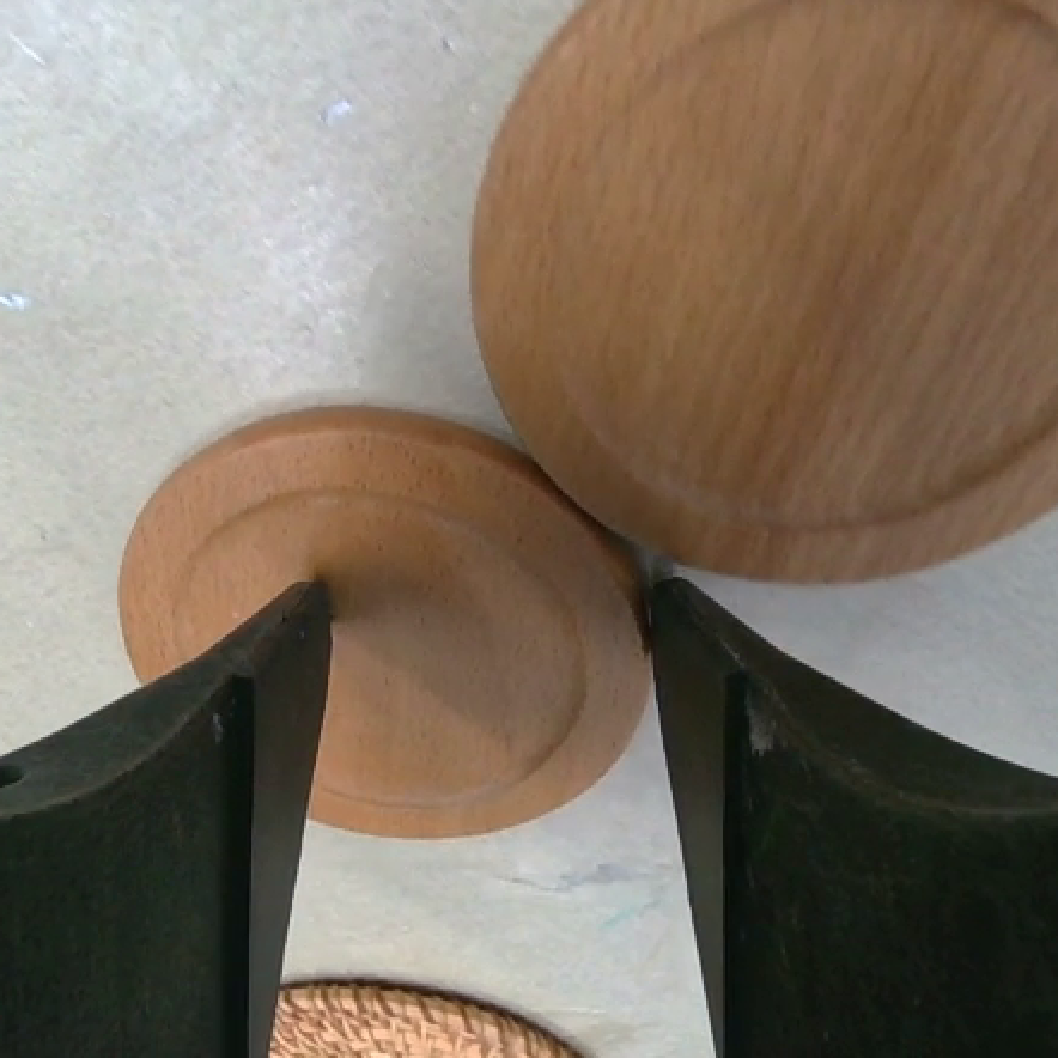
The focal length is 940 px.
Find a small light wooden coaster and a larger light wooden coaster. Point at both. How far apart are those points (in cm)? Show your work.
Small light wooden coaster: pixel (386, 652), depth ~ 15.8 cm
Larger light wooden coaster: pixel (829, 233), depth ~ 11.3 cm
Offset across the image ~ 8.2 cm
Depth offset = 15.8 - 11.3 = 4.5 cm
Straight-line distance = sqrt(offset across the image**2 + depth offset**2) = sqrt(8.2**2 + 4.5**2) = 9.4 cm
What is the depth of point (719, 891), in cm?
10.6
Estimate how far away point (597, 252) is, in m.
0.118
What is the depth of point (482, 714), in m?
0.161
